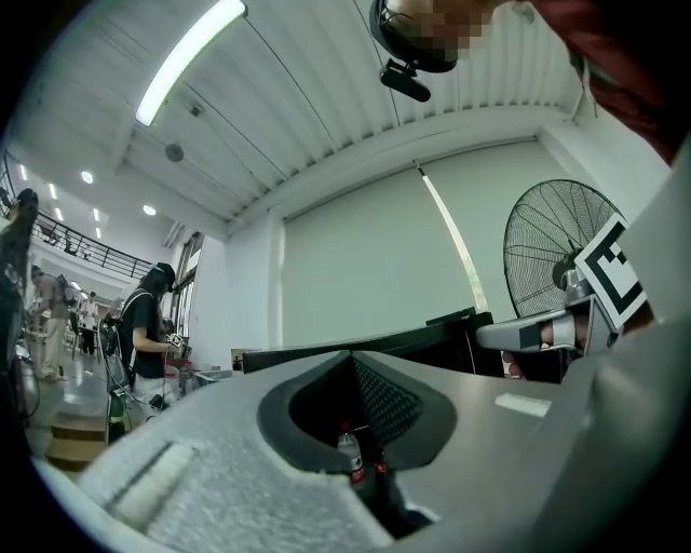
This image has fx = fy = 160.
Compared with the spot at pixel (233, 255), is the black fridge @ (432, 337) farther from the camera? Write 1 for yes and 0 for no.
0
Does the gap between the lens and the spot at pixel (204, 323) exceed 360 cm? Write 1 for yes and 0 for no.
0
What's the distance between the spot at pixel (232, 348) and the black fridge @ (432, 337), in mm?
Approximately 2158 mm
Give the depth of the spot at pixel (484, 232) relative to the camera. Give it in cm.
Approximately 106.5 cm
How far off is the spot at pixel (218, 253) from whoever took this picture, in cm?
Approximately 233.6 cm
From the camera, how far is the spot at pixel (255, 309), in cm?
Approximately 156.7 cm
